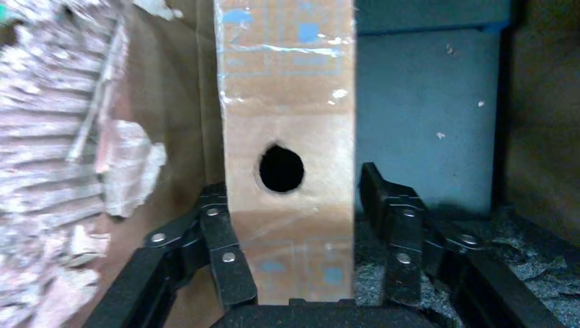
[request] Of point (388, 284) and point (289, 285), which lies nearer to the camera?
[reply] point (388, 284)
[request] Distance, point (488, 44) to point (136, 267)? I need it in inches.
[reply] 11.1 inches
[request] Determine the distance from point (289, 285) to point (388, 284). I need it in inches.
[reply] 2.0 inches
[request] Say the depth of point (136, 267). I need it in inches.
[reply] 3.6 inches
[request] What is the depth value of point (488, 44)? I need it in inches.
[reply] 9.3 inches
